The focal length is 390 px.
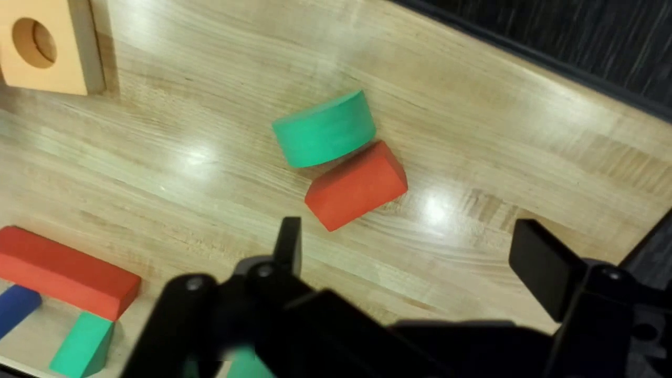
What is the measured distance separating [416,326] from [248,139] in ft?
0.898

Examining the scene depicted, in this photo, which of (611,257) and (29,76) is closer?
(29,76)

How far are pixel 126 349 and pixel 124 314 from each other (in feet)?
0.200

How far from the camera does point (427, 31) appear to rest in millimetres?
285

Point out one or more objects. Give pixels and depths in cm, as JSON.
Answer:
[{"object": "red block", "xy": [359, 189], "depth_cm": 30.5}, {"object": "table", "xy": [221, 209], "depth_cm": 37.0}, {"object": "curved green block", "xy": [328, 131], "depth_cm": 28.5}]

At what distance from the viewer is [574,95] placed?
292 millimetres

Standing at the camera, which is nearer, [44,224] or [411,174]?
[411,174]

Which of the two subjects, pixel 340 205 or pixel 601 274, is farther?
pixel 340 205

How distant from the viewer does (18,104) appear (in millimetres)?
345

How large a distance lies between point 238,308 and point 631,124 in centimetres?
32.6

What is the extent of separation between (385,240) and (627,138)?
0.695 feet

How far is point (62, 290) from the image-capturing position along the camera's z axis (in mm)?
387

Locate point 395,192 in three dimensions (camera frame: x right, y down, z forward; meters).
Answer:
(0.047, 0.003, 0.302)

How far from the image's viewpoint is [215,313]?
104mm

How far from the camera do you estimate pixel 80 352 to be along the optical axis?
1.430ft

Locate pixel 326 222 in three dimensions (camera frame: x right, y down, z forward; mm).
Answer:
(-8, 28, 320)

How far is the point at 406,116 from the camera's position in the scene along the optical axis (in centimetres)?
31.4

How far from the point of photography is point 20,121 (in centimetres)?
35.2
